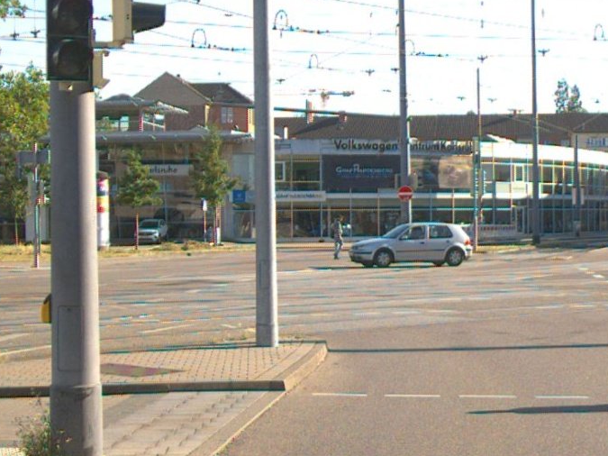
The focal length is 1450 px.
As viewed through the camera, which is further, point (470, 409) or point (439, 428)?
point (470, 409)

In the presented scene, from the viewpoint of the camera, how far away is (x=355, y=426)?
11.2m

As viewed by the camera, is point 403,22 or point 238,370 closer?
point 238,370

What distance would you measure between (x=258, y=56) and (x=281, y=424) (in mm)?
6589

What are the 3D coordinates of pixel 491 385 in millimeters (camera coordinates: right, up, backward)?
(1815, -1454, -14005)

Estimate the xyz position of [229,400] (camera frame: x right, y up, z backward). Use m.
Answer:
(-0.64, -1.41, -12.53)

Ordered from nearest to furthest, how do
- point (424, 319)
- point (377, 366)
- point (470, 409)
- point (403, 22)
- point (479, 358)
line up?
point (470, 409) < point (377, 366) < point (479, 358) < point (424, 319) < point (403, 22)

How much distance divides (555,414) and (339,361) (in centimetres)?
454

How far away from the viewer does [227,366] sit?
14.3m

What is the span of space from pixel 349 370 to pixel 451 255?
3355cm

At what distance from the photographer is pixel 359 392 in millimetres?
13402

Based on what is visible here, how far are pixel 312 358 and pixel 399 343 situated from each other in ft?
10.9

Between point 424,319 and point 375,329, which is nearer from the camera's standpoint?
point 375,329

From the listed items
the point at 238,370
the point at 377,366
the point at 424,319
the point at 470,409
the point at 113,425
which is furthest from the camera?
the point at 424,319

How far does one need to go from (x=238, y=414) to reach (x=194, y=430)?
862mm

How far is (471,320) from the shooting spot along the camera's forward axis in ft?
72.7

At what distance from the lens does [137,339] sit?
62.8 ft

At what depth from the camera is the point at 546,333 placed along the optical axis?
19.9 meters

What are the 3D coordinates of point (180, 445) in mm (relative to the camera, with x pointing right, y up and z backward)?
(-842, -1421, -10055)

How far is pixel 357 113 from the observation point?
58.6m

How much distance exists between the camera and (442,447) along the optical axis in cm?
1021

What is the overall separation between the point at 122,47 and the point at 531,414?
468 cm

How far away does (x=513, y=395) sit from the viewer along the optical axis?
1331 centimetres
